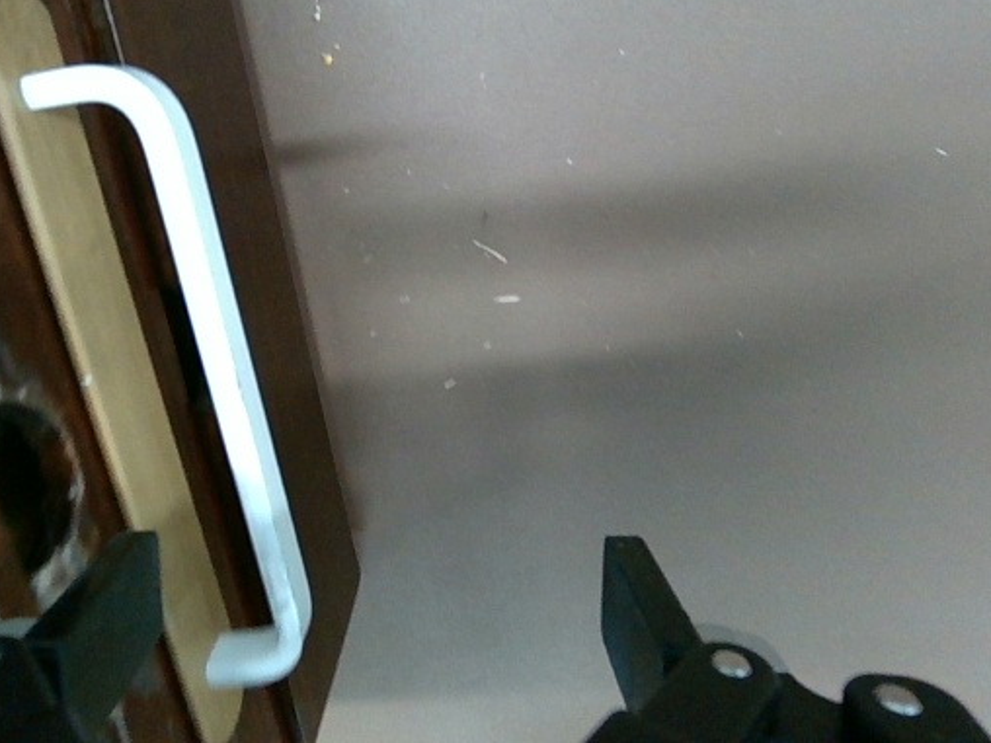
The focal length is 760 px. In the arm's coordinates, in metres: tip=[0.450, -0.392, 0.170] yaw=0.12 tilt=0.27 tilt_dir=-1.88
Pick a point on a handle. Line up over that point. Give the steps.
Handle: at (260, 656)
Going straight down, the gripper lands at: (441, 292)
Error right in the picture ≈ -0.037 m
Error up in the picture ≈ -0.050 m
Picture right, in the arm's axes = (cos(yaw), sin(yaw)) = (cos(0.12), sin(0.12)) = (0.993, 0.120)
Picture up, in the arm's axes = (-sin(yaw), cos(yaw)) = (-0.120, 0.993)
Move = error right · picture right + error up · picture up = -0.037 · (0.993, 0.120) + (-0.050) · (-0.120, 0.993) = (-0.031, -0.054) m
Goal = tip + move = (0.450, -0.392) + (-0.031, -0.054) = (0.419, -0.446) m
Distance to move = √((-0.031)² + (-0.054)²) = 0.062 m
Lined up already (within 0.02 m)? 0.062 ≥ 0.02, so no
